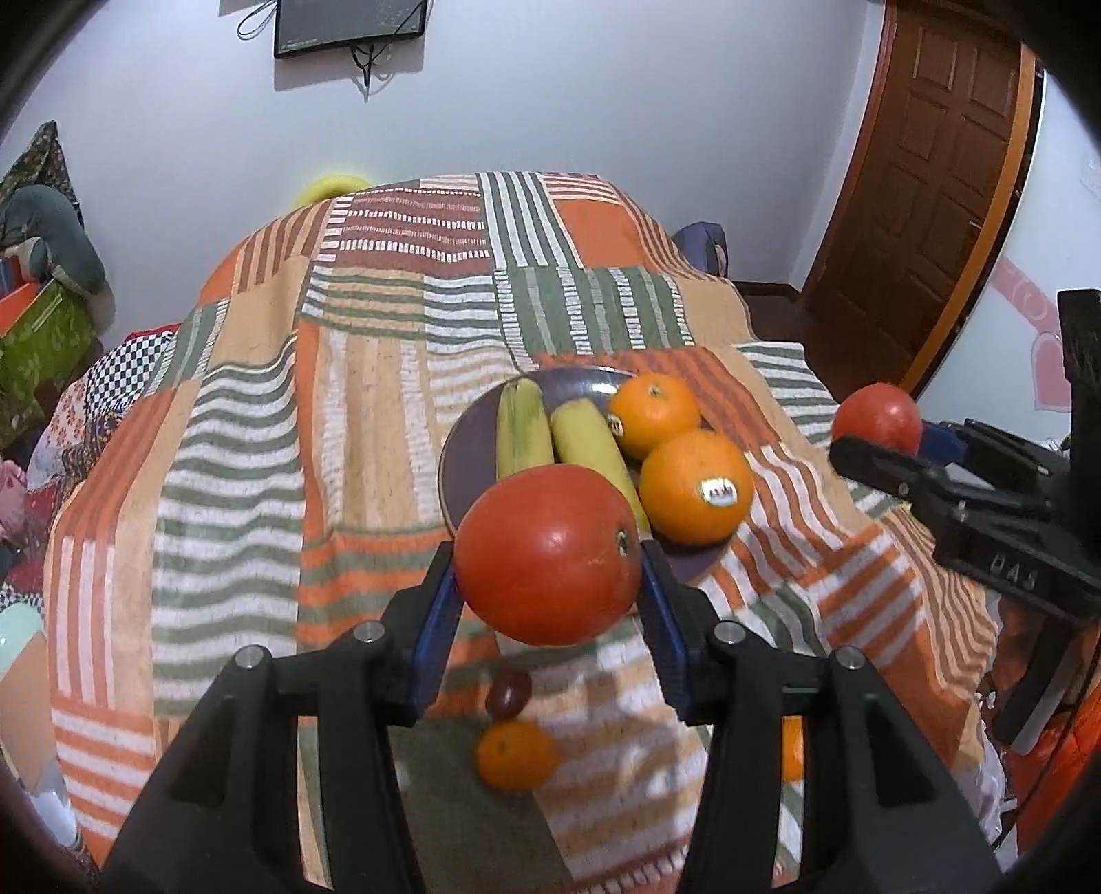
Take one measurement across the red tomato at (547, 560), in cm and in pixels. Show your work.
Real span ≈ 4.4 cm
Edges: (534, 466), (560, 647)
Span in the image = √((560 - 534)² + (647 - 466)²) = 183 px
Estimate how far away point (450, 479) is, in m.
0.252
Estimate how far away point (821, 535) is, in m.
0.260
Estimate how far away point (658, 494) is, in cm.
22.0
